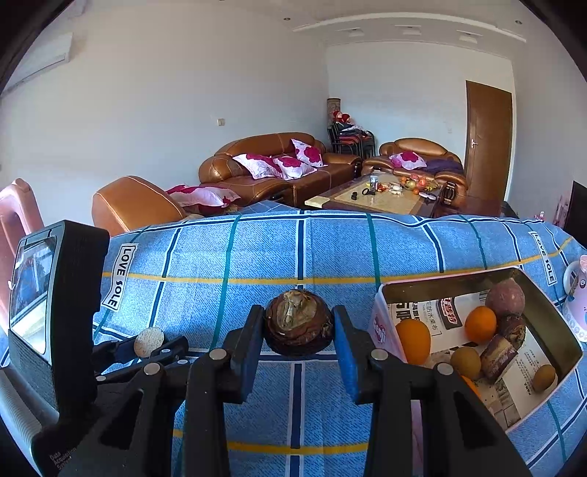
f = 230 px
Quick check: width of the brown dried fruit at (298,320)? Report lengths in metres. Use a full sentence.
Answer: Measured across, the brown dried fruit at (298,320) comes to 0.033 m.
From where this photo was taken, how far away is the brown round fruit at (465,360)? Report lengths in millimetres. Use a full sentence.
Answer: From where the picture was taken, the brown round fruit at (465,360) is about 122 mm away.
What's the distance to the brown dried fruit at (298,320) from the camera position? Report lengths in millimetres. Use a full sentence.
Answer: From the viewpoint of this photo, the brown dried fruit at (298,320) is 102 mm away.
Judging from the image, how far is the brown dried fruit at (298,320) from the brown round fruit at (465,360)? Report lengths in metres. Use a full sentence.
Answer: The 3D distance between the brown dried fruit at (298,320) and the brown round fruit at (465,360) comes to 0.140 m.
